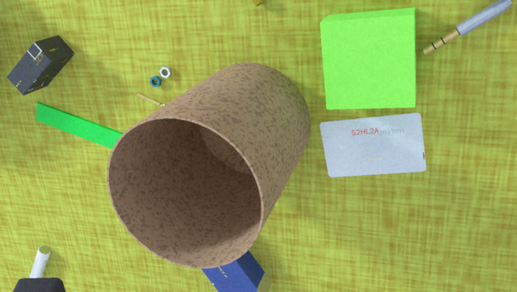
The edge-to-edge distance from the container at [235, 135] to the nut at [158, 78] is 3.9 cm.
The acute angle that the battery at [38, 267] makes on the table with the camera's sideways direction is 64°.
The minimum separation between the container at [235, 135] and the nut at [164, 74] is 3.2 cm.
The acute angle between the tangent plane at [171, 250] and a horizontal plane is 90°.
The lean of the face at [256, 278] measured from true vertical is 0°.
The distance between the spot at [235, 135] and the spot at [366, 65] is 12.8 cm.
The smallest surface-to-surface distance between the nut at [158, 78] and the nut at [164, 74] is 0.5 cm.
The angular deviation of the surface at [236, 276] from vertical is 90°.
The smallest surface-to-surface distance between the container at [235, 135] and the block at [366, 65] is 2.5 cm.
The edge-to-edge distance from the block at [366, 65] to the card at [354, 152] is 1.7 cm.
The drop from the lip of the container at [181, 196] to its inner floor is 15.0 cm.
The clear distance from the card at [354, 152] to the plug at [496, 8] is 5.0 cm.
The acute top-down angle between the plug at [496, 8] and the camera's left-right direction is 36°.
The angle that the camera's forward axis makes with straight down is 28°.
